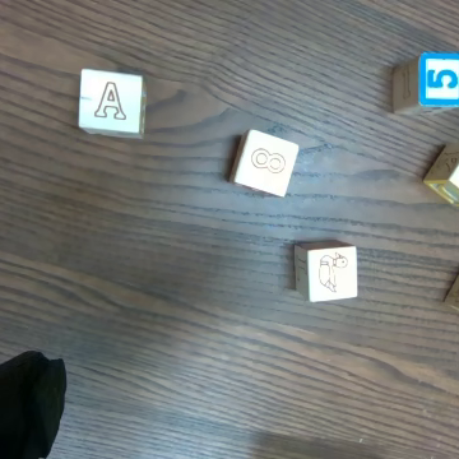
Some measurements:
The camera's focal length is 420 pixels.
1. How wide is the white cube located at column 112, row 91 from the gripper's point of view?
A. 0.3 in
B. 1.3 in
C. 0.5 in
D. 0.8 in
B
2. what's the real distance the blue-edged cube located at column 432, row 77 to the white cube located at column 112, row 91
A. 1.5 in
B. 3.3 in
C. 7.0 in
C
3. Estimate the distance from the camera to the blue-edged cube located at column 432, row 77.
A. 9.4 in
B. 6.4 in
A
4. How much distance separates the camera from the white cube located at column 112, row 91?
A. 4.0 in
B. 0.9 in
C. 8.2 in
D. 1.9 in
C
